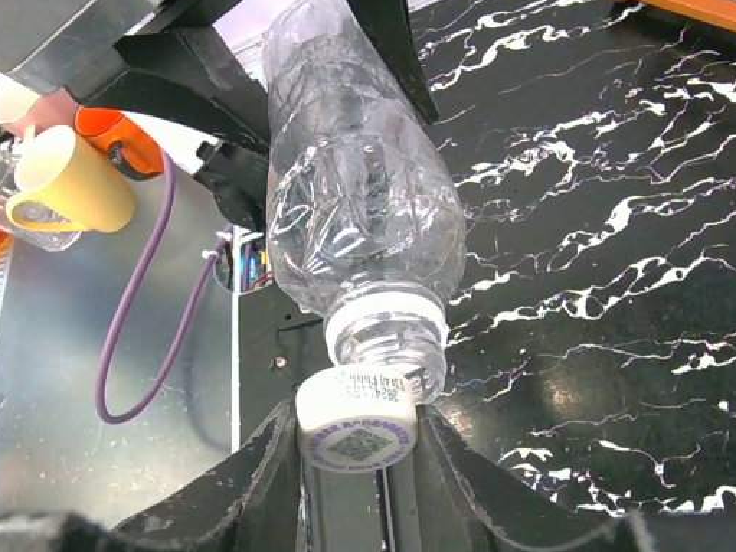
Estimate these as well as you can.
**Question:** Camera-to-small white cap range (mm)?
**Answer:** 125 millimetres

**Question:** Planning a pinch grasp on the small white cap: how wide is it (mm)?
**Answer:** 27 millimetres

